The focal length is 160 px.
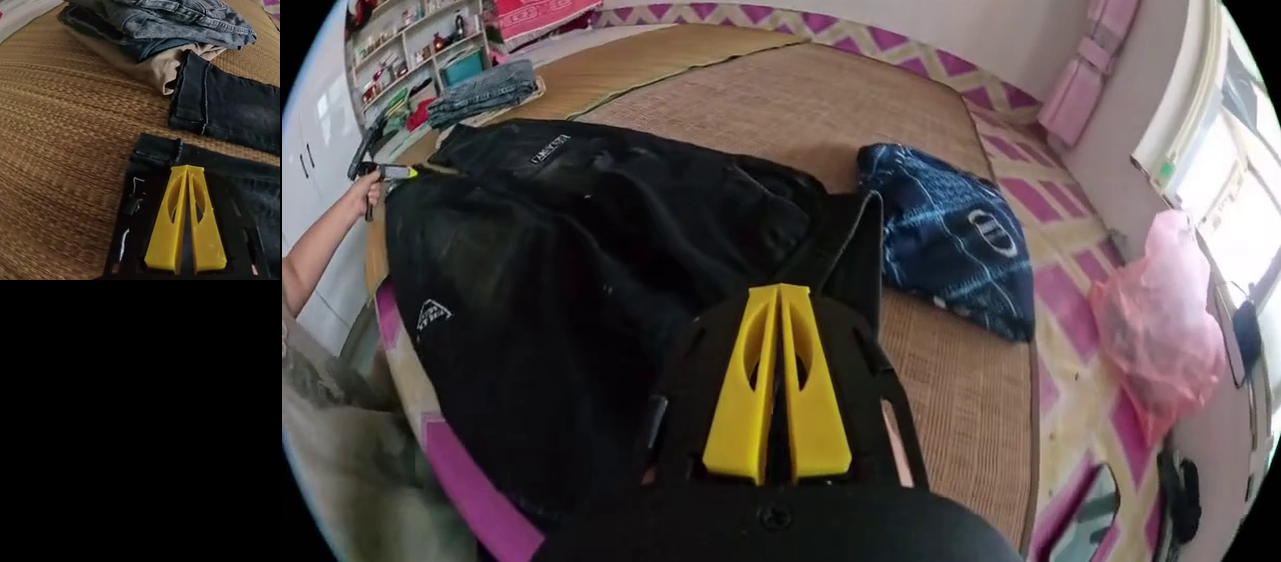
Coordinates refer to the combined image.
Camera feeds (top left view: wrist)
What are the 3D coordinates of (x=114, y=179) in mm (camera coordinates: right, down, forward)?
(-33, 48, 203)

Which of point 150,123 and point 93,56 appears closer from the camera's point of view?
point 150,123

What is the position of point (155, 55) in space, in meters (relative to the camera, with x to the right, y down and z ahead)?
(0.018, -0.140, 0.259)

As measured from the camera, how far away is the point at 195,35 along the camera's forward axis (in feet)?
0.846

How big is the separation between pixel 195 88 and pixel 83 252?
0.285 m

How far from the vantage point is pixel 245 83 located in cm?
29.9

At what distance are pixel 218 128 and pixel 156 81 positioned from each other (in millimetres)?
122

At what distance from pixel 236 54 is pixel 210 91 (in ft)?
0.827

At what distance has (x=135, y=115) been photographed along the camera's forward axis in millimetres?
253

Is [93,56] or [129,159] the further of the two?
[93,56]

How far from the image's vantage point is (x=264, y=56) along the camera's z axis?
424 millimetres

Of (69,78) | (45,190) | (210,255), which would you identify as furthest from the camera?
(69,78)

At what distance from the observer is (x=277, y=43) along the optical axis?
554mm

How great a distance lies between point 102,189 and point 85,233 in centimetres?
5.6

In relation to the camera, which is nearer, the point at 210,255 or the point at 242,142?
the point at 210,255

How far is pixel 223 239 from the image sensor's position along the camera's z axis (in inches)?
2.26

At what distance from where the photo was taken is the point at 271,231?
15.7 centimetres

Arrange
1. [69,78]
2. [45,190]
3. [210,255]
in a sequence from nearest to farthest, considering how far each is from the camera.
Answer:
[210,255], [45,190], [69,78]

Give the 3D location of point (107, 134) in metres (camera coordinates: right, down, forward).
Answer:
(-0.047, -0.008, 0.236)

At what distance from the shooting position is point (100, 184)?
0.654 feet

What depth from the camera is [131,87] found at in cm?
28.3

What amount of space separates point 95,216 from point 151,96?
19.6 centimetres

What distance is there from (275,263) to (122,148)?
27.7 cm
